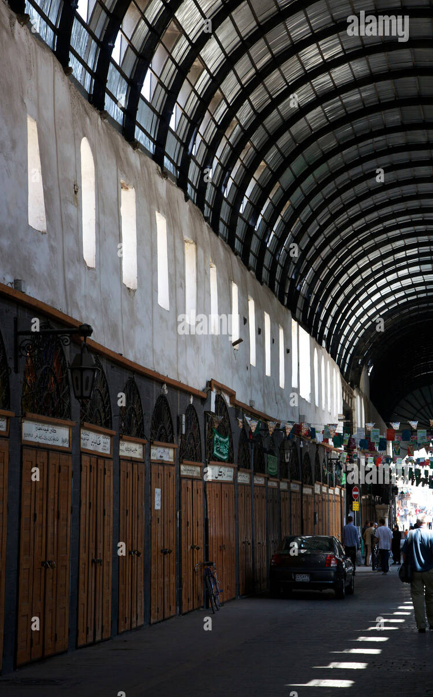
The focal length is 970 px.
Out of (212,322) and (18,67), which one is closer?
(18,67)

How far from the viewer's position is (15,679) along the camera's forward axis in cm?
1104

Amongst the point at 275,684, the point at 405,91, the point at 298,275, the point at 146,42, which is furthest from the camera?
the point at 298,275

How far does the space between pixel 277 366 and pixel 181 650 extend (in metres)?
20.8

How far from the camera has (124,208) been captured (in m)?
18.1

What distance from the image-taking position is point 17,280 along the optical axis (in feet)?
40.2

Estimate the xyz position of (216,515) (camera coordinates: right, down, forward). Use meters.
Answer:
(0.01, 3.97, 23.05)

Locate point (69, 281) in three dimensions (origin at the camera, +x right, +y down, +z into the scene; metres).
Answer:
(-2.19, -0.99, 14.33)

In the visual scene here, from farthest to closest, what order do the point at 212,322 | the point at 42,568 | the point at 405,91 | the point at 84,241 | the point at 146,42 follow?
the point at 405,91 → the point at 212,322 → the point at 146,42 → the point at 84,241 → the point at 42,568

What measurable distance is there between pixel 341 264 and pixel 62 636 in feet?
110

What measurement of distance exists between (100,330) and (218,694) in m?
7.37

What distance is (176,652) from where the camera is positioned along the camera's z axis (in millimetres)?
13456

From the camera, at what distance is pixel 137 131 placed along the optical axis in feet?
64.3

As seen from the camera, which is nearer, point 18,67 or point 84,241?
point 18,67

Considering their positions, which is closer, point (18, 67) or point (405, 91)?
point (18, 67)

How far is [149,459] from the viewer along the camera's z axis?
18123 mm

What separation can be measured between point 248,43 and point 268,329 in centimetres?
1183

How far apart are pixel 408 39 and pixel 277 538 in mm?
15617

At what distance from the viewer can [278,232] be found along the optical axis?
34630 mm

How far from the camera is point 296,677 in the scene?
425 inches

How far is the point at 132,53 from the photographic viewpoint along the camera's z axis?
1896 cm

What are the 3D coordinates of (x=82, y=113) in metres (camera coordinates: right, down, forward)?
(-2.17, -3.81, 15.68)

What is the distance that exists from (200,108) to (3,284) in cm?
1245
